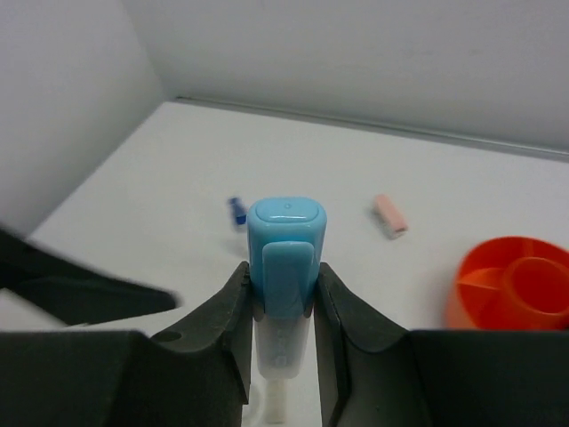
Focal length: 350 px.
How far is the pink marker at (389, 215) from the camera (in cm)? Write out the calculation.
True size ≈ 6.7 cm
Opposite edges: (379, 195), (399, 235)
Size in pixels = √((399 − 379)² + (235 − 195)²) = 45 px
Depth = focal length × true size / size in pixels = 350 × 6.7 / 45 = 52.1 cm
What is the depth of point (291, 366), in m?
0.170
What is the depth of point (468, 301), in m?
0.383
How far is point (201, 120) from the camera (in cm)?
79.9
